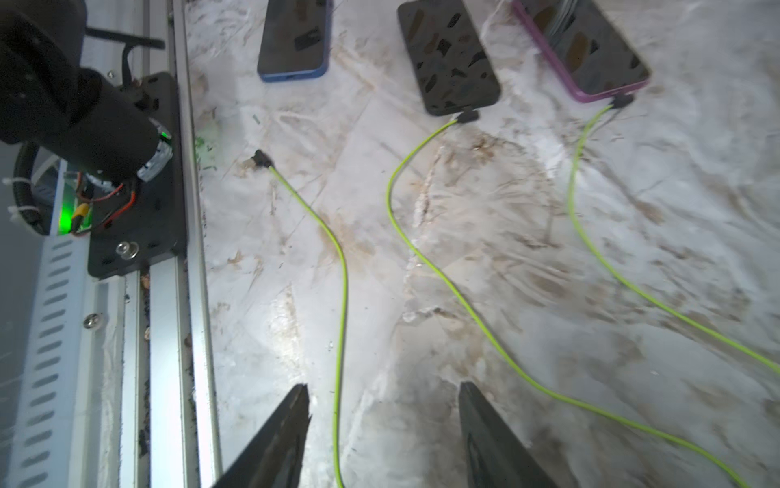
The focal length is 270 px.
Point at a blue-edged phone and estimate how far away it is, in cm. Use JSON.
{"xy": [296, 33], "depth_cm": 29.5}
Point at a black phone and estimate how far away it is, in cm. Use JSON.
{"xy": [451, 63], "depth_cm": 26.4}
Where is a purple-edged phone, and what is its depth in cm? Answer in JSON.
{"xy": [599, 68], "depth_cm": 24.7}
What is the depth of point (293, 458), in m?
0.08
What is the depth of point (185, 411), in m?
0.18
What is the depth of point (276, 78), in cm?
27.8
